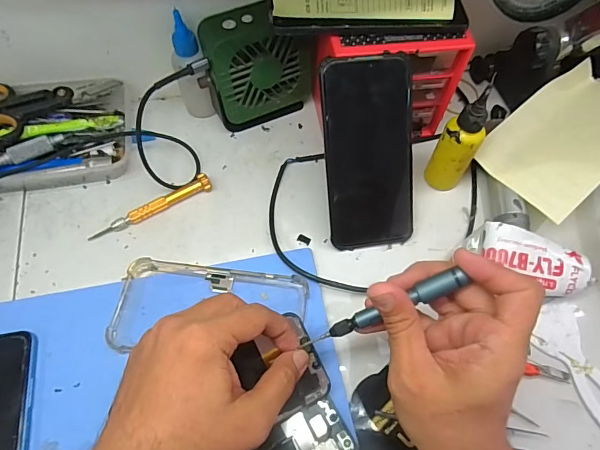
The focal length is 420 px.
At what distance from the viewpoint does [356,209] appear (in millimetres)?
377

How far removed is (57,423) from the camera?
1.030ft

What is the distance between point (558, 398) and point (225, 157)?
0.37m

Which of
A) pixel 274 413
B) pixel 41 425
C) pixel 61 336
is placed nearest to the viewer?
pixel 274 413

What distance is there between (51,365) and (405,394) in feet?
0.88

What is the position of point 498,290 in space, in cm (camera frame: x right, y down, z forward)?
(12.0, 4.0, 24.8)

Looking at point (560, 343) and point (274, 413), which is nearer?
point (274, 413)

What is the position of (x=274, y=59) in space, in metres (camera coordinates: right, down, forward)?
(-0.023, -0.157, 0.400)

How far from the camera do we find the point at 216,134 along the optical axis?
45.3 centimetres

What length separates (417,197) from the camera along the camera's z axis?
16.48 inches

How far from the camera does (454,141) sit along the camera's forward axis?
1.203 ft

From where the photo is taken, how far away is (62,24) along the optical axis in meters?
0.39

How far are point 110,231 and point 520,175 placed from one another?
0.39m

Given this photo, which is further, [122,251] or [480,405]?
[122,251]

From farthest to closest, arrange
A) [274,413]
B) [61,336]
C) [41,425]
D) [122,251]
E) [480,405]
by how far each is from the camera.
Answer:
[122,251] > [61,336] > [41,425] > [274,413] > [480,405]

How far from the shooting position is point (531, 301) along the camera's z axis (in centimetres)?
23.8

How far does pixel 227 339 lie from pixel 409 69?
258 mm

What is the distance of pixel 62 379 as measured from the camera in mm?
328

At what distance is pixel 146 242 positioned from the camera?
1.289ft

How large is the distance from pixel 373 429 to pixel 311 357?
0.07 meters

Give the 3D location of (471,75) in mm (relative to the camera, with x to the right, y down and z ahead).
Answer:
(207, -180, 499)

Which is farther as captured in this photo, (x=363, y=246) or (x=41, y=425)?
(x=363, y=246)

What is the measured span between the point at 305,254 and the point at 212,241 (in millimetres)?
87
